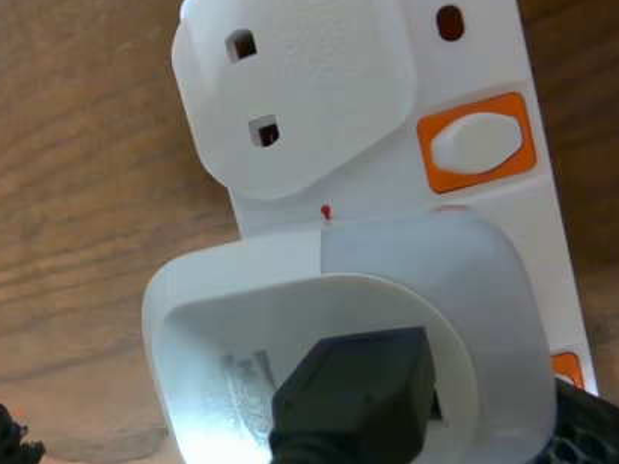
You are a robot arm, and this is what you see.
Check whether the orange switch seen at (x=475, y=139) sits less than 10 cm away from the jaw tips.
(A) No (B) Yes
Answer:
(B)
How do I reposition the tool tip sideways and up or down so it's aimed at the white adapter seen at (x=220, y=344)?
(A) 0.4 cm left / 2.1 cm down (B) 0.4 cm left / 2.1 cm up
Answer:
(B)
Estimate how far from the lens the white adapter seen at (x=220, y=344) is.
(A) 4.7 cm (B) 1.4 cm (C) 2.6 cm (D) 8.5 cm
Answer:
(D)
